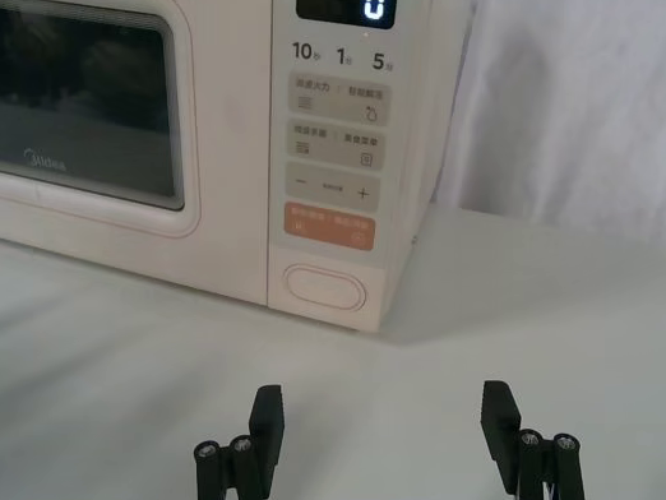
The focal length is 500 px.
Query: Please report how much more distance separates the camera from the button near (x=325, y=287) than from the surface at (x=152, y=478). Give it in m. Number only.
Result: 0.078
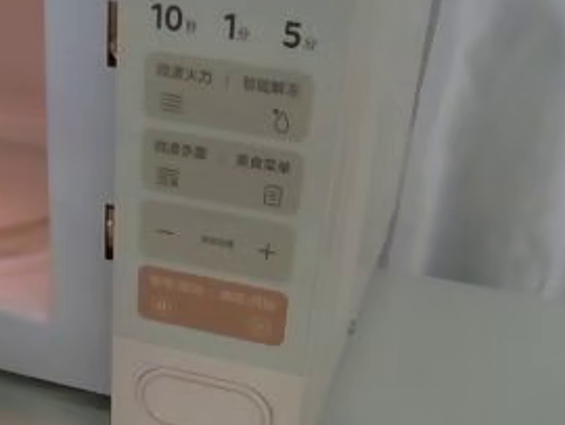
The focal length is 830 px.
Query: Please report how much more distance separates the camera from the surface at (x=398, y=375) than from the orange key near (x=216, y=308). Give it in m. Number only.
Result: 0.135
